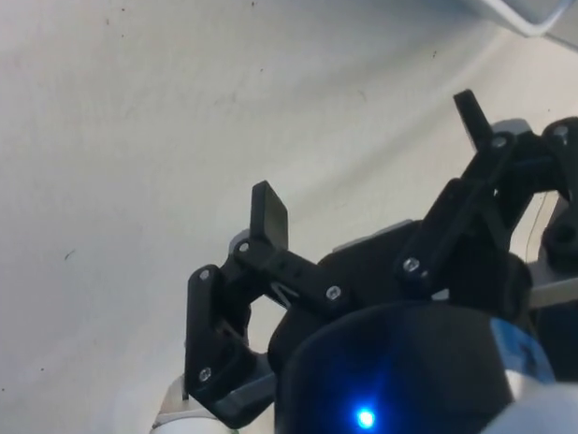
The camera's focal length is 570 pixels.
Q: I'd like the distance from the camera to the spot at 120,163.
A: 57.2 cm
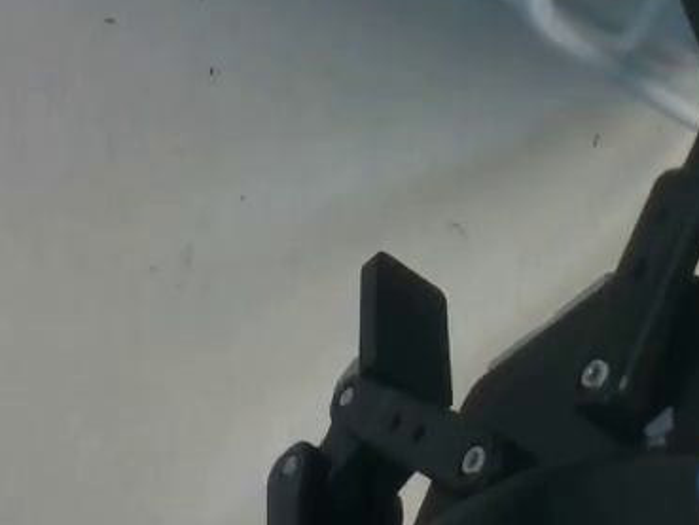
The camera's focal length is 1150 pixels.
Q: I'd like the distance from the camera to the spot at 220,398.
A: 57.1 cm
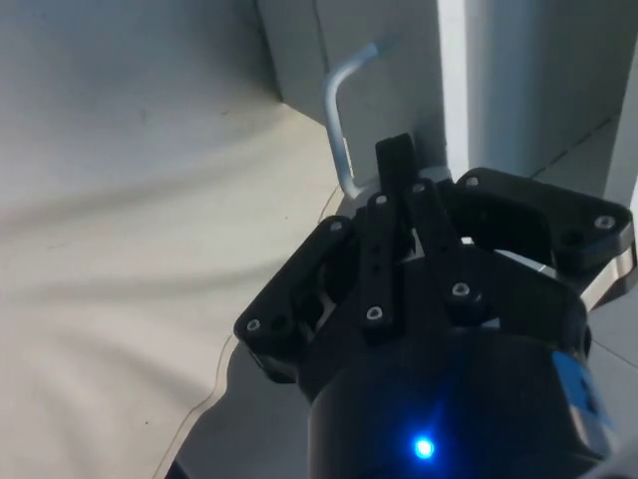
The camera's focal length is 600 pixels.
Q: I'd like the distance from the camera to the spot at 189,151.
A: 54.6 cm
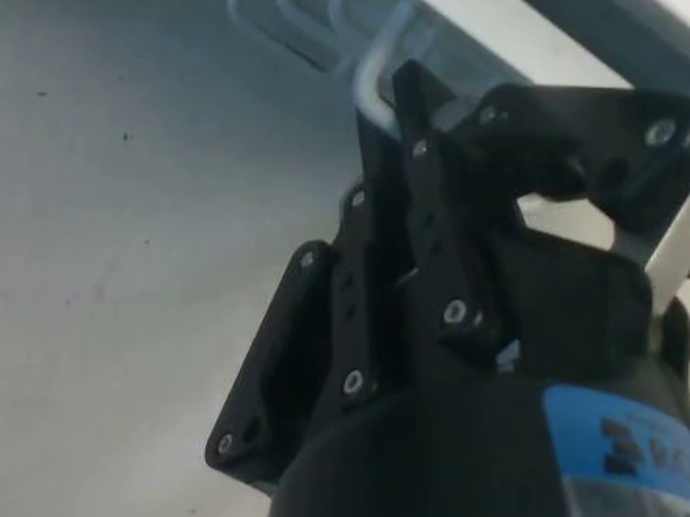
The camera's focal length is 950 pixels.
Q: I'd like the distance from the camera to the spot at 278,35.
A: 49.3 cm
